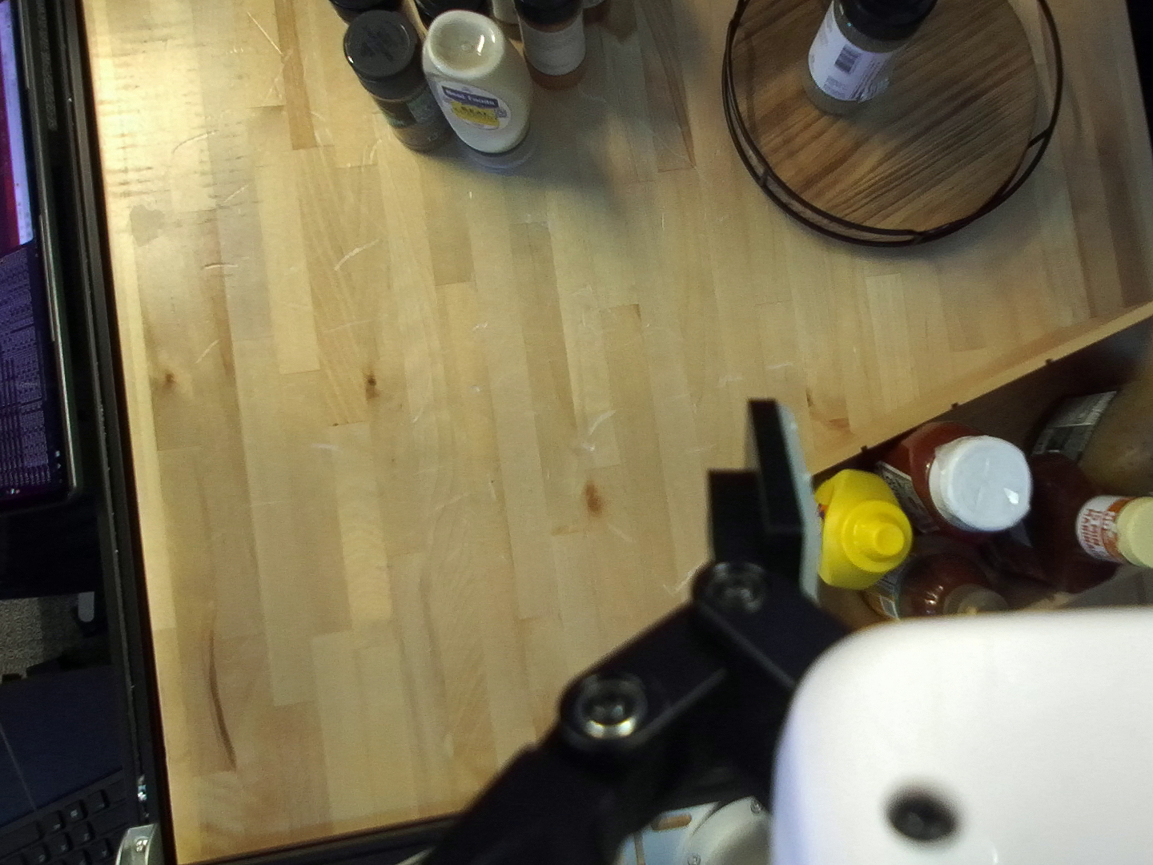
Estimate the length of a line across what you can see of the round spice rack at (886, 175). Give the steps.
Actual size ≈ 24.9 cm
Edges: (727, 122), (1056, 122)
Size in pixels = 1056 − 727 = 329 px
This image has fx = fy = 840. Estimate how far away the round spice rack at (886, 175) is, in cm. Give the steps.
Depth = focal length × actual size ÷ size in pixels = 840 × 24.9 ÷ 329 = 63.6 cm
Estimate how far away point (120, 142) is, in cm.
58.2
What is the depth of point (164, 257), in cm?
58.0
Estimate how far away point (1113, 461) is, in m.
0.484
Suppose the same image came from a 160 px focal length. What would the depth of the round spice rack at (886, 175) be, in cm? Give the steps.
Depth = focal length × actual size ÷ size in pixels = 160 × 24.9 ÷ 329 = 12.1 cm
